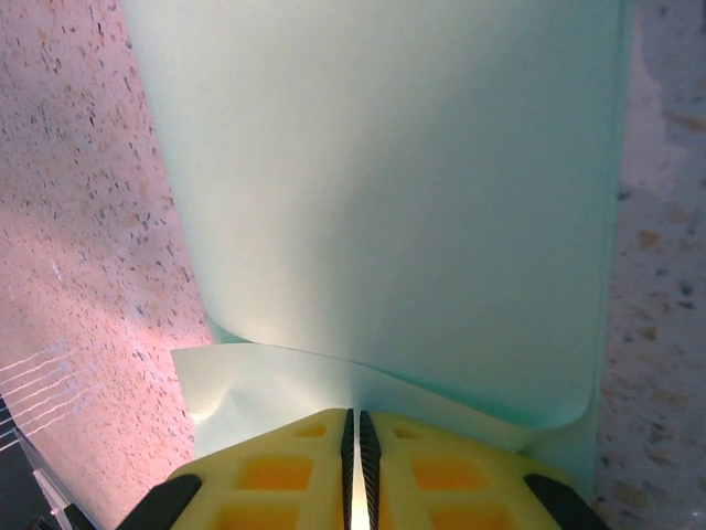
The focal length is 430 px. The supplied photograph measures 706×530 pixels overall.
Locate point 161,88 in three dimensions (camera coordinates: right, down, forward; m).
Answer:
(-0.043, -0.041, 0.096)

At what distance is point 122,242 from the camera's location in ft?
0.461

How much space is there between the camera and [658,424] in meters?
0.055

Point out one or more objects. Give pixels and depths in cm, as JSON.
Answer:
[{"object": "loose curl", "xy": [386, 199], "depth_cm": 6.9}]

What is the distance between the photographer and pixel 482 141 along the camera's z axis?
5.6cm

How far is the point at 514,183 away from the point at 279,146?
0.143ft

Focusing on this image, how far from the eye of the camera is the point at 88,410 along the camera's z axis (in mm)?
265

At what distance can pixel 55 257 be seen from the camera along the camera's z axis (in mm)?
194

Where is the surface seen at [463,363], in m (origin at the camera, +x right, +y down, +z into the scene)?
(0.018, 0.016, 0.071)

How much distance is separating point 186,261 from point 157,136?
33mm

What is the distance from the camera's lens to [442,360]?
7.4 cm

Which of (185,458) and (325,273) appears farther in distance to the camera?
(185,458)

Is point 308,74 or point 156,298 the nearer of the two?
point 308,74

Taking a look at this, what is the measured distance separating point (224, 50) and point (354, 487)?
10.0 centimetres

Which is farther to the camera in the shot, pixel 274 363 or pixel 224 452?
pixel 274 363

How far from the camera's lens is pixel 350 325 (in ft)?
0.280

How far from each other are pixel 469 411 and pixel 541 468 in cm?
1.4

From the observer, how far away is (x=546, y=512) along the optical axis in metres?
0.053
